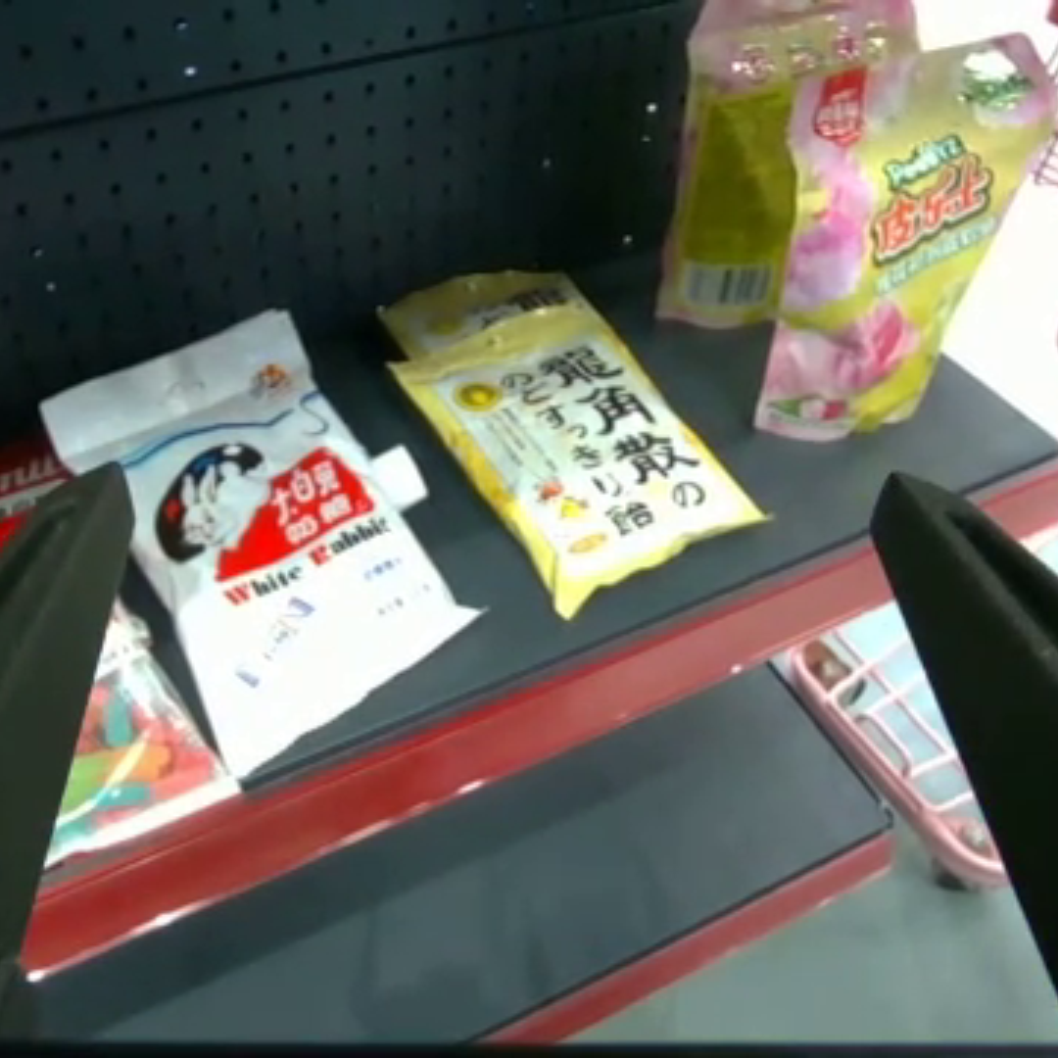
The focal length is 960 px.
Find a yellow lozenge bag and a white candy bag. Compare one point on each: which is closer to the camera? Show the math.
Yellow lozenge bag: pixel (603, 483), depth ~ 50.7 cm
White candy bag: pixel (298, 583), depth ~ 45.0 cm
Depths: 45.0 < 50.7
Answer: white candy bag
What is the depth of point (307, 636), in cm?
44.1
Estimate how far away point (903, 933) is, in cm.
87.9
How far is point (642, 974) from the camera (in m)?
0.78
